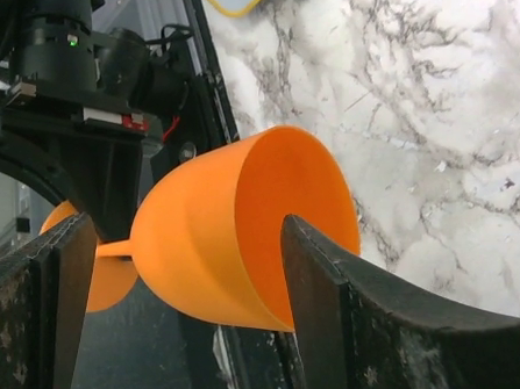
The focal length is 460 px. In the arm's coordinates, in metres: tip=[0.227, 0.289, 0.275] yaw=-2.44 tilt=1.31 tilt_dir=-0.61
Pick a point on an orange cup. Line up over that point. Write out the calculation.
Orange cup: at (204, 243)
Where the gripper would land: (217, 230)
Offset right in the picture ≈ -0.008 m
Offset up in the picture ≈ -0.004 m
Picture right, in the arm's axes = (cos(yaw), sin(yaw)) = (cos(-2.44), sin(-2.44)) = (-0.764, -0.645)
Picture up, in the arm's axes = (-sin(yaw), cos(yaw)) = (0.645, -0.764)
Move = offset right * picture right + offset up * picture up = -0.008 * (-0.764, -0.645) + (-0.004) * (0.645, -0.764) = (0.004, 0.008) m
Goal = tip + move = (0.227, 0.289) + (0.004, 0.008) = (0.231, 0.297) m
Length of the move = sqrt(0.004^2 + 0.008^2) = 0.009 m
Lined up before moving (within 0.02 m)? 0.009 < 0.02, so yes
